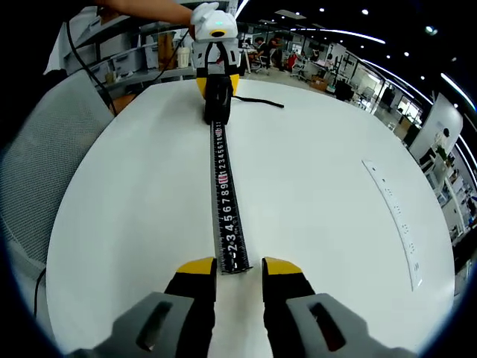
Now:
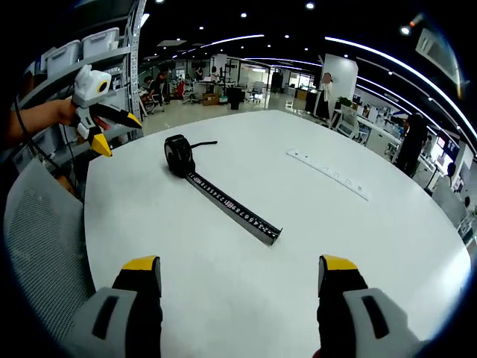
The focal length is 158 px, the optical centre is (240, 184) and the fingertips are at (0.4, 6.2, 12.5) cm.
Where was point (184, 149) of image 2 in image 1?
[218, 88]
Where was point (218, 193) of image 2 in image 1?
[223, 157]
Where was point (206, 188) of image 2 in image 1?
[218, 145]
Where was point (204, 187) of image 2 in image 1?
[217, 143]
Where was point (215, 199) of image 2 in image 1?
[215, 162]
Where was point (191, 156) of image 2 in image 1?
[228, 103]
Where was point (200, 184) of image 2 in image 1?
[216, 138]
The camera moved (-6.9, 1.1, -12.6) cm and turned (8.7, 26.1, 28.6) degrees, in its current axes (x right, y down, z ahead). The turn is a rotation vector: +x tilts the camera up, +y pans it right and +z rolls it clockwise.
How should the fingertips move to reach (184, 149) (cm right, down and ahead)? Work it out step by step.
Match in image 1: (218, 88)
Lens distortion: noticeable, but triangulation still works here
Without the rotation = (218, 88) rotated by (-8.7, -26.1, -28.6) degrees = (92, 143)
Parallax in x = 92 - 184 = -92 px
Pixels from centre = 92 - 240 = -148 px
Depth = (focal length · move right - pixels from centre · move ahead) / parallax = (158 · (-6.9) - (-148) · (-12.6)) / (-92) = (-1090.2 - 1864.8) / (-92) = -2955 / (-92) = 32.1 cm
Right of the camera ≈ -12.2 cm
Down from the camera ≈ -7.6 cm
Offset = (right, down, depth) - fingertips = (-12.2, -7.6, 32.1) - (0.4, 6.2, 12.5) = (-12.6, -13.8, 19.6) cm
Between the fingers? no
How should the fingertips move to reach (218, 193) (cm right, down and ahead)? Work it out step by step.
Match in image 1: (223, 157)
Lens distortion: small
Without the rotation = (223, 157) rotated by (-8.7, -26.1, -28.6) degrees = (137, 211)
Parallax in x = 137 - 218 = -81 px
Pixels from centre = 137 - 240 = -103 px
Depth = (focal length · move right - pixels from centre · move ahead) / parallax = (158 · (-6.9) - (-103) · (-12.6)) / (-81) = (-1090.2 - 1297.8) / (-81) = -2388 / (-81) = 29.5 cm
Right of the camera ≈ -4.3 cm
Down from the camera ≈ 1.7 cm
Offset = (right, down, depth) - fingertips = (-4.3, 1.7, 29.5) - (0.4, 6.2, 12.5) = (-4.7, -4.5, 17.0) cm
Between the fingers? no
